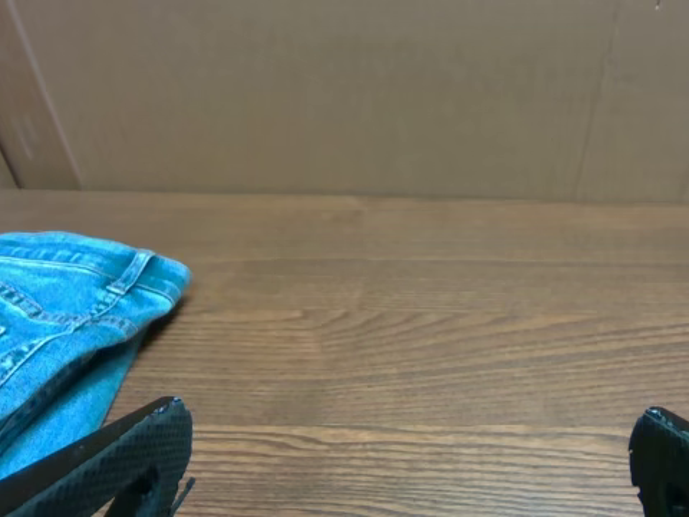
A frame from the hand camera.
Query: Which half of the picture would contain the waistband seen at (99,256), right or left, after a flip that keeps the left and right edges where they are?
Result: left
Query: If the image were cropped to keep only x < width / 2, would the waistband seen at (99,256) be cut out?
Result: no
